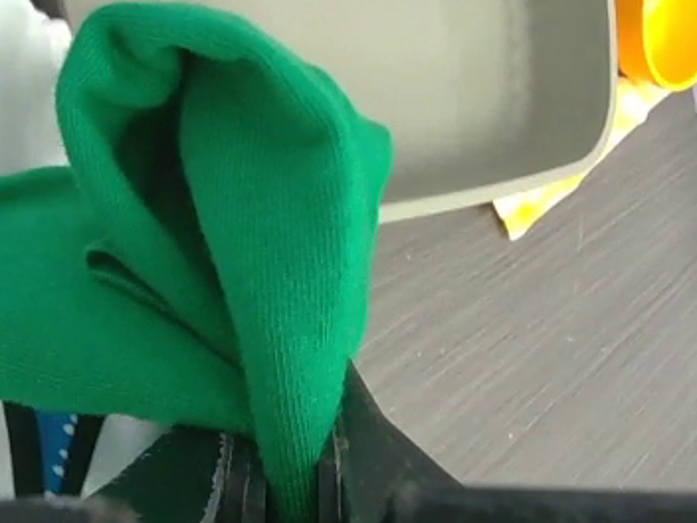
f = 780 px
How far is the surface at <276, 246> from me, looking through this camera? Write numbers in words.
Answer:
Ten centimetres.
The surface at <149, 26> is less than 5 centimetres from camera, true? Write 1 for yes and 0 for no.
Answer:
0
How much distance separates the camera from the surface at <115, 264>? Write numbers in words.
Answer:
Eleven centimetres.
